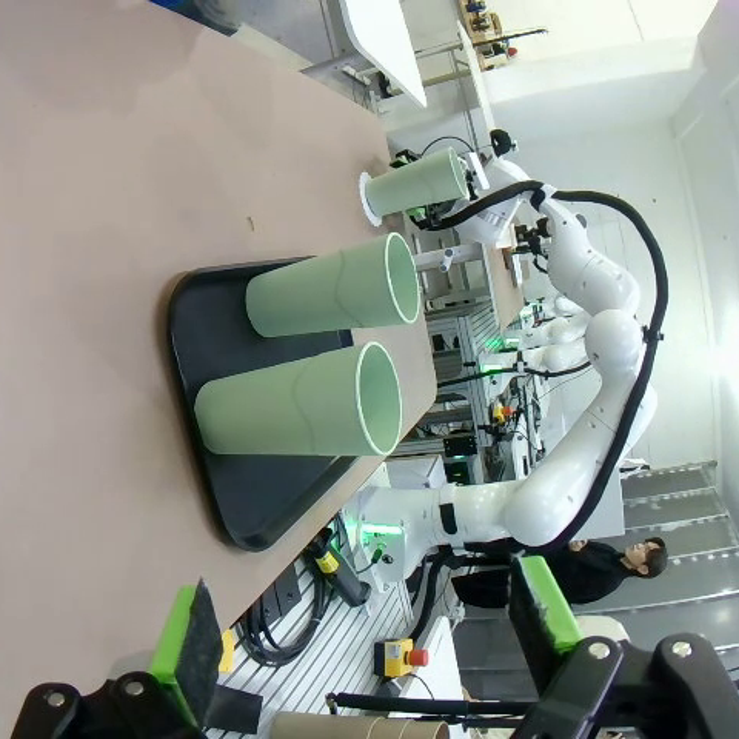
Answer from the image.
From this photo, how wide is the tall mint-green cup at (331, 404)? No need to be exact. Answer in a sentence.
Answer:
I'd estimate 0.07 m.
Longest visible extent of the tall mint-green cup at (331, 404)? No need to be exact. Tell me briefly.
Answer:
around 0.17 m
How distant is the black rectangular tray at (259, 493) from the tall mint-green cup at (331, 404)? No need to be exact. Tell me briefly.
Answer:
Estimated: 0.18 m.
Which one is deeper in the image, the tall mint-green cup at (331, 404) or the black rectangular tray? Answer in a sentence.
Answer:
The black rectangular tray is further away.
